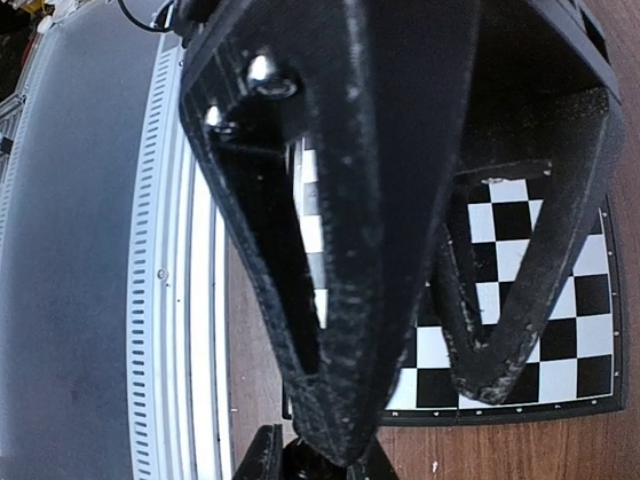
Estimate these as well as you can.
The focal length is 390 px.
Along the viewing direction, how far away is pixel column 186, row 246? Measure in cm. Answer in JSON.
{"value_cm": 37.9}
How far into the scene is pixel column 22, row 39, counting from the camera? Measure in cm. Answer in JSON.
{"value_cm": 248.8}
need distance pixel column 226, row 440 to pixel column 63, row 160
Measure in cm. Answer in JSON.
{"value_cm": 45.5}
At what distance from the camera does pixel column 309, row 211 appear? Measure in cm. Answer in JSON.
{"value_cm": 33.3}
How far does the camera sit from pixel column 226, row 440? Measure in cm. Answer in JSON.
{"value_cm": 32.2}
Say which is nearer to the lens: pixel column 499, row 363 or pixel column 181, row 379. Answer in JSON.
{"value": "pixel column 499, row 363"}
